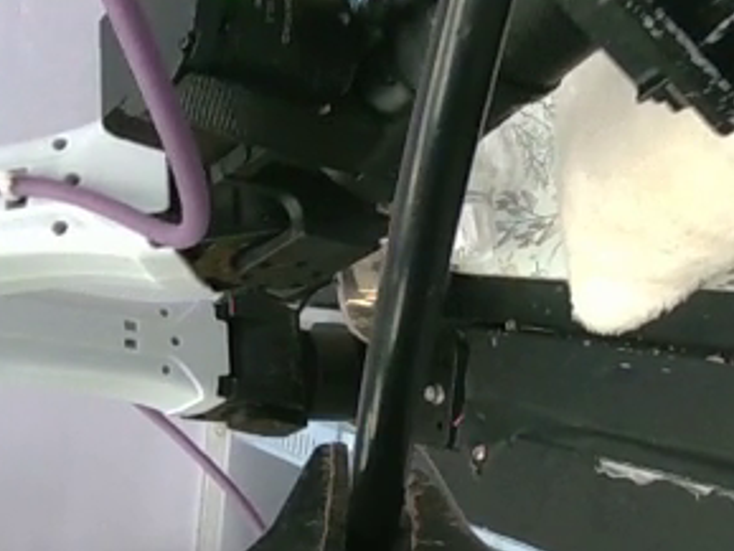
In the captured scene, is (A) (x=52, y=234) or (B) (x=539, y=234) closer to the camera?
(A) (x=52, y=234)

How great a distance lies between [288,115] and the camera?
0.976ft

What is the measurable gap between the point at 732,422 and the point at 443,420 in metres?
0.219

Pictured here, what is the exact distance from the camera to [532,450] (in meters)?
0.564

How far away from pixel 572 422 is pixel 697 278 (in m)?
0.153

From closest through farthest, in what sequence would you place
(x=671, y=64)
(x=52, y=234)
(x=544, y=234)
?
1. (x=671, y=64)
2. (x=52, y=234)
3. (x=544, y=234)

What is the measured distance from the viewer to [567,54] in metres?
0.282

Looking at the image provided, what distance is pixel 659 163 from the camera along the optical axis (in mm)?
375

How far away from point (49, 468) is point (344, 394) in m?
0.366

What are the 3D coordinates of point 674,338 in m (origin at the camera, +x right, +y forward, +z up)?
(0.153, 0.492, -0.032)

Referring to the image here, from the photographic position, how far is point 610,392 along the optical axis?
1.699 ft

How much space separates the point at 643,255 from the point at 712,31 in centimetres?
18.1

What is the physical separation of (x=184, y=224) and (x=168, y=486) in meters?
0.661

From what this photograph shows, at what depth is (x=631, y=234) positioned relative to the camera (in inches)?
15.84

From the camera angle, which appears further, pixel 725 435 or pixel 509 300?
pixel 509 300

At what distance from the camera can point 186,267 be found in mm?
370

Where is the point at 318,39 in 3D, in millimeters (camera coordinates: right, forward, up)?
(-13, 286, 66)

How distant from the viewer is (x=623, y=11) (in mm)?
235

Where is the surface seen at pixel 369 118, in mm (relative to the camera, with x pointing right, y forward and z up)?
(1, 309, 48)

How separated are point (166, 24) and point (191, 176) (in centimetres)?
4.6

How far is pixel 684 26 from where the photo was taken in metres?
0.234

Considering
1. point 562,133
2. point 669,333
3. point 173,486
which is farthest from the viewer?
point 173,486

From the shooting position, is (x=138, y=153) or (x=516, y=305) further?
(x=516, y=305)
